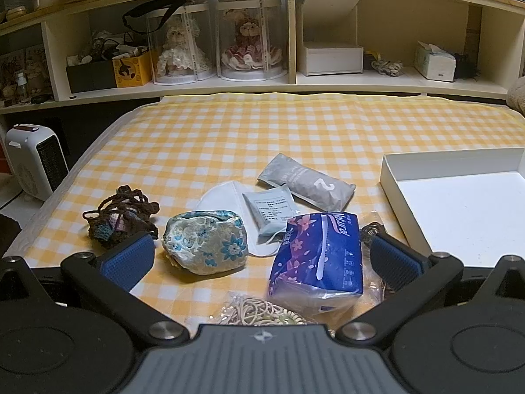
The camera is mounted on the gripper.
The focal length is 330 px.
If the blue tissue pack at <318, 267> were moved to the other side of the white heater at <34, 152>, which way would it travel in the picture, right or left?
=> Left
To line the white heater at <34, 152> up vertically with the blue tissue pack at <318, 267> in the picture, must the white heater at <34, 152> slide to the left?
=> No
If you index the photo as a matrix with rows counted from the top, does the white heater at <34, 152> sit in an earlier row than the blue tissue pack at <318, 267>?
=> Yes
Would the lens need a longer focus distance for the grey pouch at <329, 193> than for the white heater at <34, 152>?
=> No
